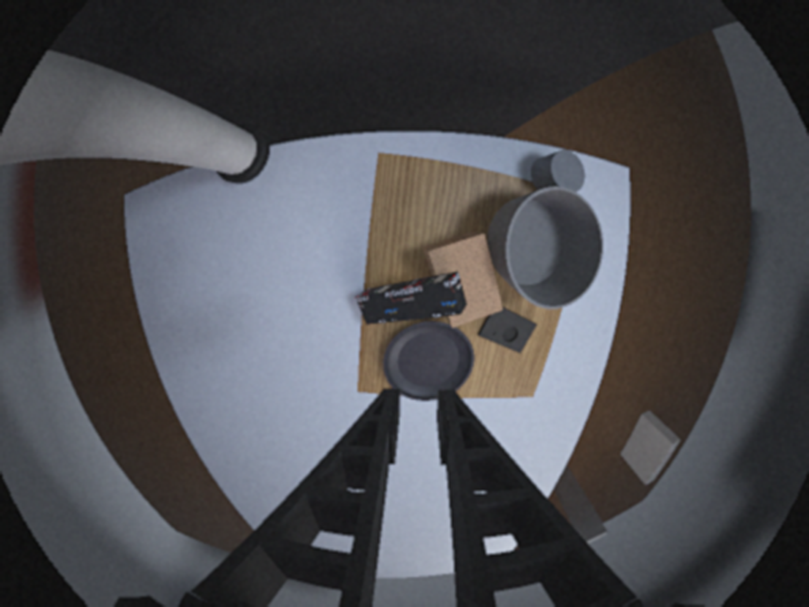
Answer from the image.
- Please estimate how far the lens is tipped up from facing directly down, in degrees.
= 18
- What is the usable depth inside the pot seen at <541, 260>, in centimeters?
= 8.2
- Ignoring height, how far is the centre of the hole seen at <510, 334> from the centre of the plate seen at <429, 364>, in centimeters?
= 13.6
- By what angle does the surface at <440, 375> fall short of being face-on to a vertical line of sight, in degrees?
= 2
